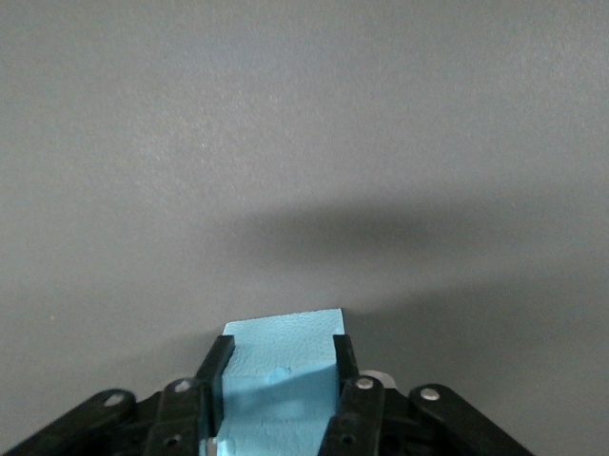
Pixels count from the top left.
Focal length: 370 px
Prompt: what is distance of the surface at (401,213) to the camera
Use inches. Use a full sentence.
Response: In this image, the depth of the surface at (401,213) is roughly 7.0 inches.

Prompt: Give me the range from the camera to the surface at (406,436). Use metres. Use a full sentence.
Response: The distance from the camera to the surface at (406,436) is 0.105 metres.

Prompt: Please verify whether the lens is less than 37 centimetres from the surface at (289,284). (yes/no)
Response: Yes

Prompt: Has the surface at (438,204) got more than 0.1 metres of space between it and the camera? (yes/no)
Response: Yes

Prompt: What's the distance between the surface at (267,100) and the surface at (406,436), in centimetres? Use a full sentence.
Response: In the real scene, the surface at (267,100) and the surface at (406,436) are separated by 14.5 centimetres, point to point.

